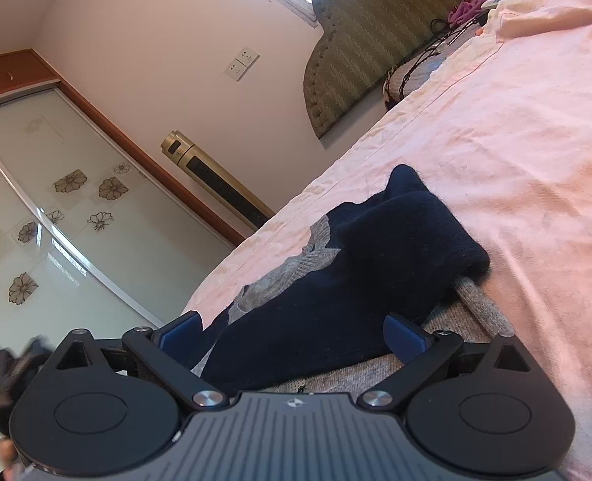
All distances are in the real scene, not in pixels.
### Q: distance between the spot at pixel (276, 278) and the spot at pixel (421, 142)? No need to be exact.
23 centimeters

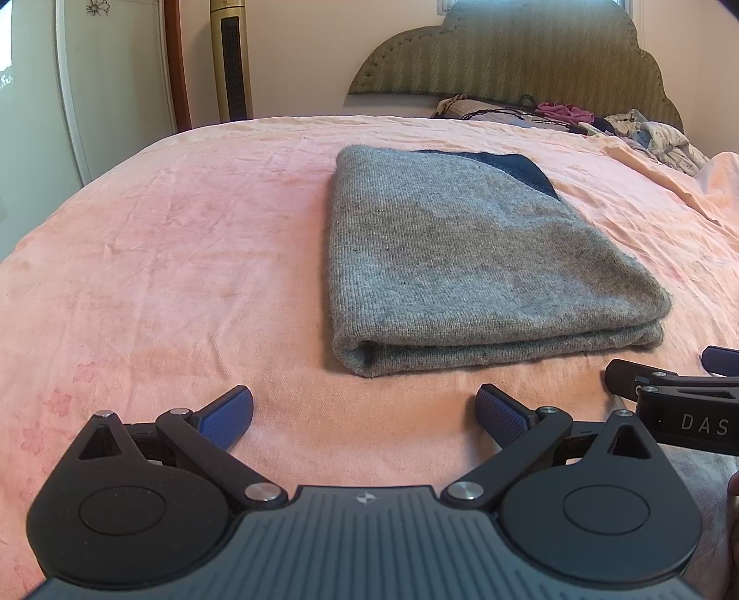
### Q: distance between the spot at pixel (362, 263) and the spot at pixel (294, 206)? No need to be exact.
14 centimeters

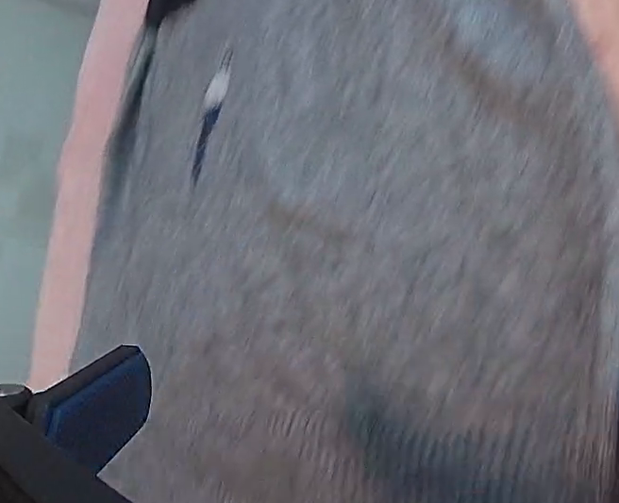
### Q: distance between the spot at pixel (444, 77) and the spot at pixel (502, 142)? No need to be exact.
4 centimeters

